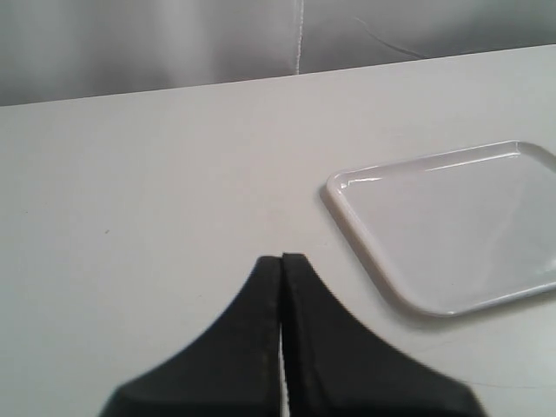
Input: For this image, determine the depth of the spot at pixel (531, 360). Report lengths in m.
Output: 0.303 m.
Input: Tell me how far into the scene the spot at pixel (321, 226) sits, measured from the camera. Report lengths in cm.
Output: 40.3 cm.
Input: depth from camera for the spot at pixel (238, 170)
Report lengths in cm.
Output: 48.2 cm.
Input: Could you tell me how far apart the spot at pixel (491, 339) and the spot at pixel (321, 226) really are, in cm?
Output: 16.2 cm.
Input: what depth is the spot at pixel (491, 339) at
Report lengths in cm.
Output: 31.4 cm.
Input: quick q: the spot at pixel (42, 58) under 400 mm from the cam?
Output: No.
